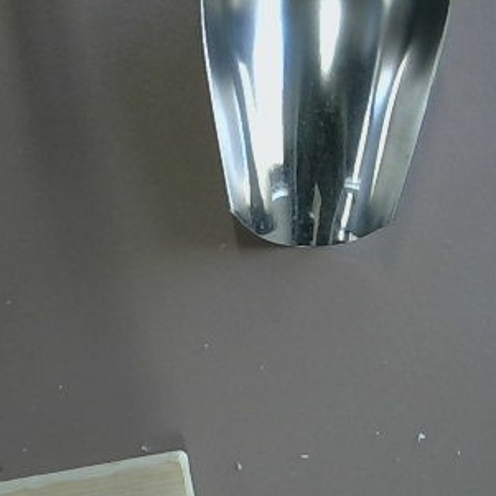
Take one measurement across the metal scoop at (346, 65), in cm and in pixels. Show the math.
Actual size ≈ 9.2 cm
Endpoints: (206, 65), (437, 65)
Apparent size = 437 - 206 = 231 px
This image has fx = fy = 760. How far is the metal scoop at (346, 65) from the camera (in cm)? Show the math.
Distance = focal length · actual size / apparent size = 760 · 9.2 / 231 = 30.3 cm
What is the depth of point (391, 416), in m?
0.34
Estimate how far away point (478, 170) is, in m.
0.33
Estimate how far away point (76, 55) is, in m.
0.34
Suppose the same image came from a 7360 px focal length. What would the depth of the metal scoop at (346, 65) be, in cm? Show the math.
Distance = focal length · actual size / apparent size = 7360 · 9.2 / 231 = 293.1 cm
